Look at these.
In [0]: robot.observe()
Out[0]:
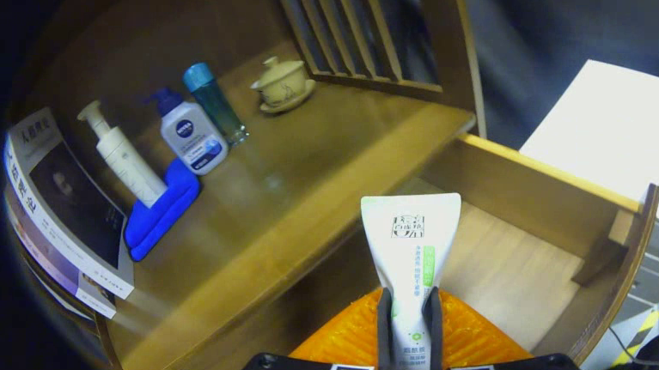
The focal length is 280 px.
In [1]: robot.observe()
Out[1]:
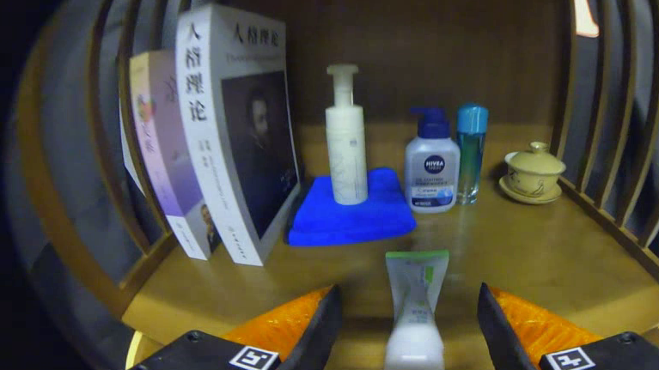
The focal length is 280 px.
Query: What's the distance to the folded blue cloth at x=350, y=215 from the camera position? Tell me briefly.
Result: It's roughly 29.2 cm from the lens.
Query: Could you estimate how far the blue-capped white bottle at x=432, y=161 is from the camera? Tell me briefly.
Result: 27.7 cm from the camera.
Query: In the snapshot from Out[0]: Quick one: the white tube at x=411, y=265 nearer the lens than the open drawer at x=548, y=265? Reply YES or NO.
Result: YES
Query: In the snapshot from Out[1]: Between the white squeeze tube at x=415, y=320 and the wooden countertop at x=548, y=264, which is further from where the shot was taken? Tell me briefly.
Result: The wooden countertop is further away.
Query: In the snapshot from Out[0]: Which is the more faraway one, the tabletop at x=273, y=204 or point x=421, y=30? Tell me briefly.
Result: I think point x=421, y=30.
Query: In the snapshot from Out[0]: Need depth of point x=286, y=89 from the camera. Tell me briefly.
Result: Looks like 36.3 cm.
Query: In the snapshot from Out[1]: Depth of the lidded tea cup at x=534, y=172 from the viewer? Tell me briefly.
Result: The lidded tea cup at x=534, y=172 sits about 26.2 cm away.
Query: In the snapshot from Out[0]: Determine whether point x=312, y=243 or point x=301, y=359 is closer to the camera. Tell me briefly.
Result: Point x=301, y=359.
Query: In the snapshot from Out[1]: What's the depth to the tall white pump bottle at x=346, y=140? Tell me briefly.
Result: 29.5 cm.
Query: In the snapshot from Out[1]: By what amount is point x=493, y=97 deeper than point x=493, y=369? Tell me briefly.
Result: Point x=493, y=97 is farther by 21.3 cm.
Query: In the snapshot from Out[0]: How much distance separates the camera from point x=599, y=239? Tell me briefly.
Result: The camera is 14.2 cm from point x=599, y=239.
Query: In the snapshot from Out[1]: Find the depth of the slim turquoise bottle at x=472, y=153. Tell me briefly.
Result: Maybe 28.5 cm.
